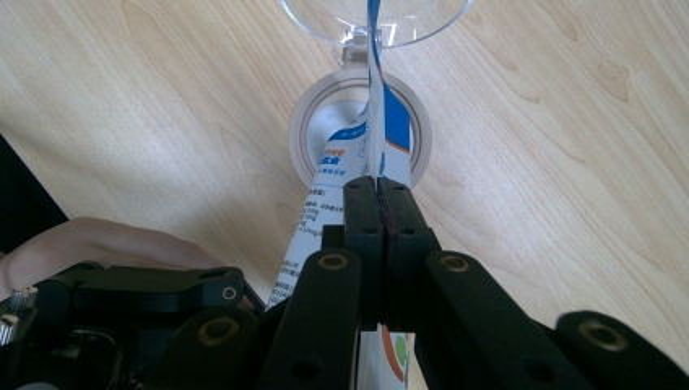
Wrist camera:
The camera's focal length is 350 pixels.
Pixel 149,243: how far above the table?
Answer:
11.1 cm
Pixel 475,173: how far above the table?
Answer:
0.0 cm
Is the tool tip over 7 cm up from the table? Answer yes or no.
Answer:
Yes
